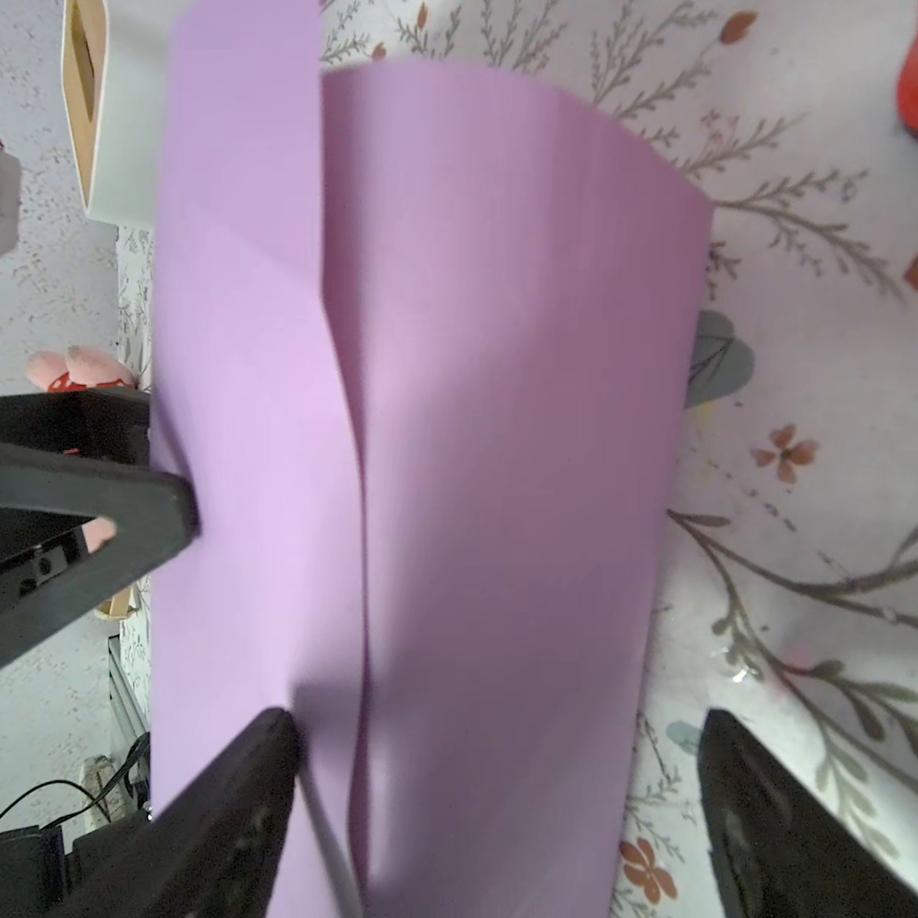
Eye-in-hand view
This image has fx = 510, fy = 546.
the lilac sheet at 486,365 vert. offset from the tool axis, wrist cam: 7 cm up.
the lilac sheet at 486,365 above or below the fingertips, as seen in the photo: Above.
